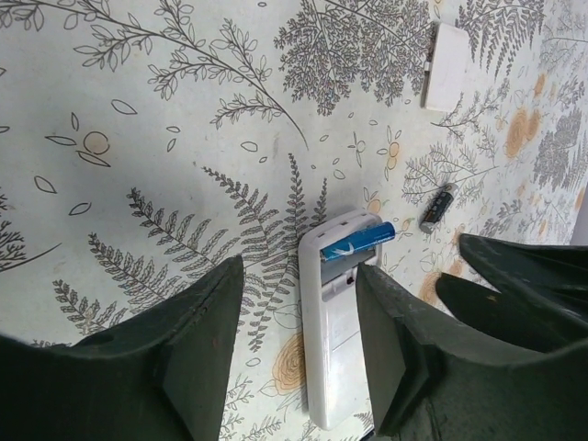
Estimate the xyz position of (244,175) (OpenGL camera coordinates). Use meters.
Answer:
(-0.020, 0.019, -0.166)

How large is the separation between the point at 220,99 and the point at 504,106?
0.27m

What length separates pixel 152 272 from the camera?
0.490ft

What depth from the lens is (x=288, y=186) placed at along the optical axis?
0.602 ft

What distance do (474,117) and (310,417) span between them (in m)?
0.24

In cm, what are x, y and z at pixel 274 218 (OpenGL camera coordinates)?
(-0.9, 0.1, -18.4)

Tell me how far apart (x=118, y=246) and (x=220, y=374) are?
0.196 feet

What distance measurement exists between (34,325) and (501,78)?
13.27 inches

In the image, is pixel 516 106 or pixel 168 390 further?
pixel 516 106

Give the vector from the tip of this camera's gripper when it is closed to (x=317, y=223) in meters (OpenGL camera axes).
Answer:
(0.009, 0.019, -0.055)

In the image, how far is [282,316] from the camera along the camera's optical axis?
0.21m

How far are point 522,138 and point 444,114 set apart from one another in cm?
16.4

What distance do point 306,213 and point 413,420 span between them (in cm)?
13.1

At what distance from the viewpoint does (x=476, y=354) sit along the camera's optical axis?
0.06 m

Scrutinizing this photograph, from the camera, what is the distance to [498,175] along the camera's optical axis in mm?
354

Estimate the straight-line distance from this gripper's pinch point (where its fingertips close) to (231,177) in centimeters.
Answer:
4.9

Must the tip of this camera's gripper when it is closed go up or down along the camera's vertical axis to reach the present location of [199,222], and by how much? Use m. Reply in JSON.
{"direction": "up", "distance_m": 0.019}

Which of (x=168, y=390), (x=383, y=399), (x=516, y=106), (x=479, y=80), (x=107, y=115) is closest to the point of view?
(x=168, y=390)

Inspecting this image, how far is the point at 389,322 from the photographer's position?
94 mm

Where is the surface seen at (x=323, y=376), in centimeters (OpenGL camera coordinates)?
(1.7, -8.6, -21.7)

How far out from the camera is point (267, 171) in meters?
0.17

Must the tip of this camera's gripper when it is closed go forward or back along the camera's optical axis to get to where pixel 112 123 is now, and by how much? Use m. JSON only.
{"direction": "back", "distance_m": 0.023}

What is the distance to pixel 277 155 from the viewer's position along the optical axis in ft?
0.57

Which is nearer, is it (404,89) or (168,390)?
(168,390)

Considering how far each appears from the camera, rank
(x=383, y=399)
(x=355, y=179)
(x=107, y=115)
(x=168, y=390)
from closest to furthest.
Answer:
(x=168, y=390), (x=383, y=399), (x=107, y=115), (x=355, y=179)

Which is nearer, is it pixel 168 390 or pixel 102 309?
pixel 168 390

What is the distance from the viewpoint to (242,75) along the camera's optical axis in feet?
0.50
